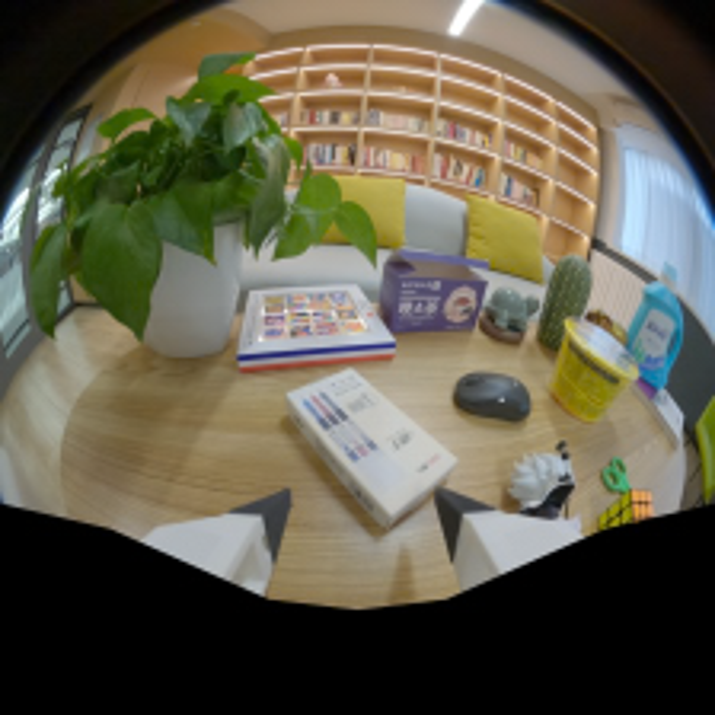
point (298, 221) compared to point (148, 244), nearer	point (148, 244)
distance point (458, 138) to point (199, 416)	264.6 cm
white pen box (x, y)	(371, 442)
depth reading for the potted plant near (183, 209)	15.8 cm
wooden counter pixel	(145, 432)
